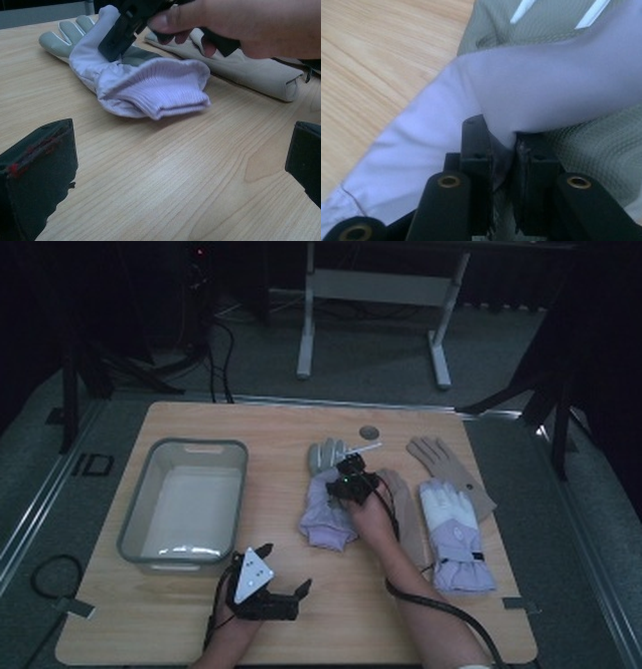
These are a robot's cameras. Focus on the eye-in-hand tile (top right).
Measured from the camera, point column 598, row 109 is 0.086 m away.
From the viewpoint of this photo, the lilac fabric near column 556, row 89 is 0.085 m away.
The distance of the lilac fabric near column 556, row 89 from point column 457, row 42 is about 0.085 m.
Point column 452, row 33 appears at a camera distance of 0.157 m.
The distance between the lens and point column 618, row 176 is 0.095 m.
